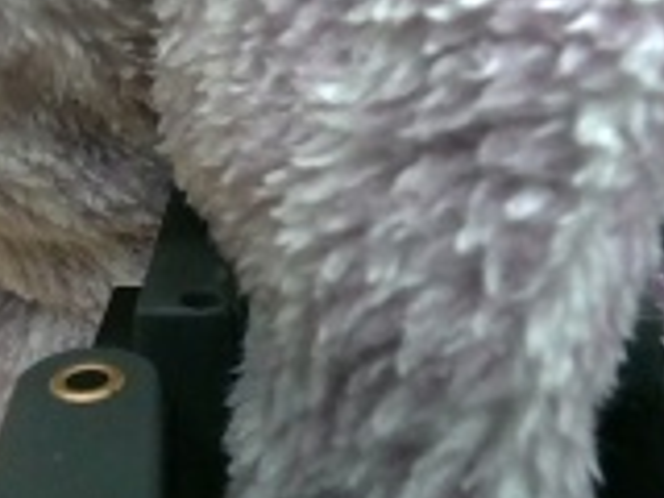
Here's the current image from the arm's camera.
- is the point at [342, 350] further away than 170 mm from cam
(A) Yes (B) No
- B
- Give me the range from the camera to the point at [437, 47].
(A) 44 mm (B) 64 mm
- B
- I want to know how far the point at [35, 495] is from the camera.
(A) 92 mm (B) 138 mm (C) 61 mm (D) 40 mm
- C
